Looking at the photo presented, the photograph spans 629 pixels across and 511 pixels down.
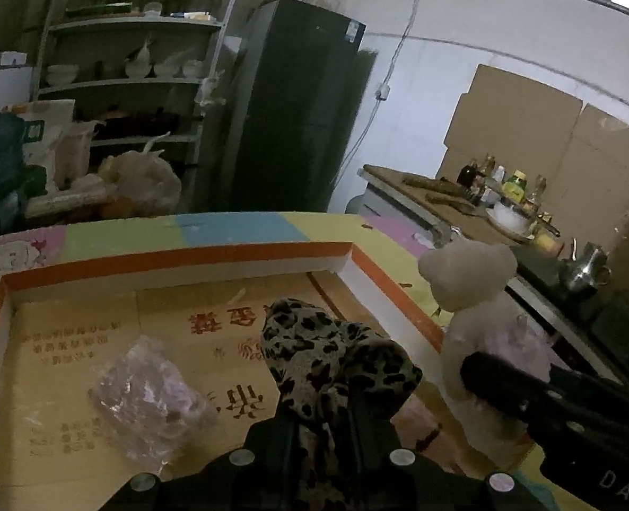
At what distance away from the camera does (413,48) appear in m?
1.542

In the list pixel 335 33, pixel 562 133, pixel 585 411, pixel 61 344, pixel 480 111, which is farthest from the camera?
pixel 335 33

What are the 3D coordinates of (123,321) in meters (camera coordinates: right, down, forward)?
(-0.128, 0.039, 0.187)

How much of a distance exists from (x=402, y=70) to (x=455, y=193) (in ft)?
3.181

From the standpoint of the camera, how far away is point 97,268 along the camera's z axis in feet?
0.625

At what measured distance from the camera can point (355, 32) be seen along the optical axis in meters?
1.535

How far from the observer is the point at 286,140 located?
182.0 centimetres

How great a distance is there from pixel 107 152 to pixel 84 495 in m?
1.800

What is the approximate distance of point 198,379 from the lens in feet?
0.549

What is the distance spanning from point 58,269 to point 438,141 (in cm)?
166.8

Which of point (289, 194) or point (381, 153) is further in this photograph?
point (289, 194)

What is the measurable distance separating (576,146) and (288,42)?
4.672ft

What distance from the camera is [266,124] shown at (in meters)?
1.696

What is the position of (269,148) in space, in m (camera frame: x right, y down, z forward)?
(-0.256, -0.621, 1.797)

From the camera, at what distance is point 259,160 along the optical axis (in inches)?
71.14

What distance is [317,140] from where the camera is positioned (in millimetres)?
1923

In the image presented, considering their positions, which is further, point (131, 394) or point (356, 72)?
point (356, 72)

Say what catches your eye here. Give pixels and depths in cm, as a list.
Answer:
- leopard-print cloth (327, 359): 10.6 cm
- orange-rimmed box (178, 261): 22.4 cm
